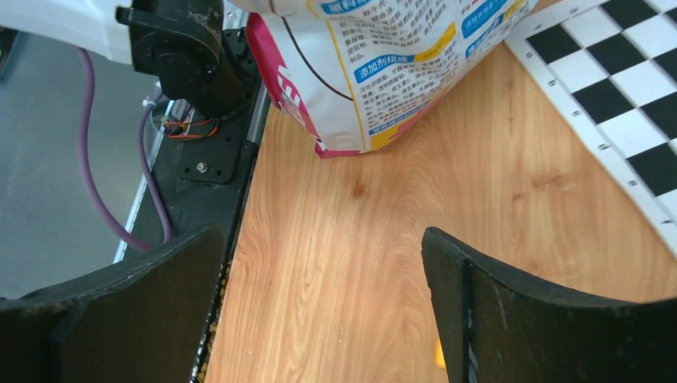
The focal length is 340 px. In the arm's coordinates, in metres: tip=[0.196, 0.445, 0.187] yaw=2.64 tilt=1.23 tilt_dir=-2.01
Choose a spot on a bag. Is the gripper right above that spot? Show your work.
Bag: pixel (362, 60)
Spot straight below the gripper: (364, 274)
Error right in the image ≈ 0.019 m
Error up in the image ≈ 0.106 m
Image right, in the arm's axes = (cos(yaw), sin(yaw)) = (cos(2.64), sin(2.64)) = (-0.877, 0.481)
Image up, in the arm's axes = (-sin(yaw), cos(yaw)) = (-0.481, -0.877)
Move = error right × image right + error up × image up = 0.019 × (-0.877, 0.481) + 0.106 × (-0.481, -0.877) = (-0.068, -0.084) m
Goal = tip + move = (0.196, 0.445) + (-0.068, -0.084) = (0.128, 0.361) m
Length of the move = √((-0.068)² + (-0.084)²) = 0.108 m
Lined up (within 0.02 m)? 0.108 ≥ 0.02, so no
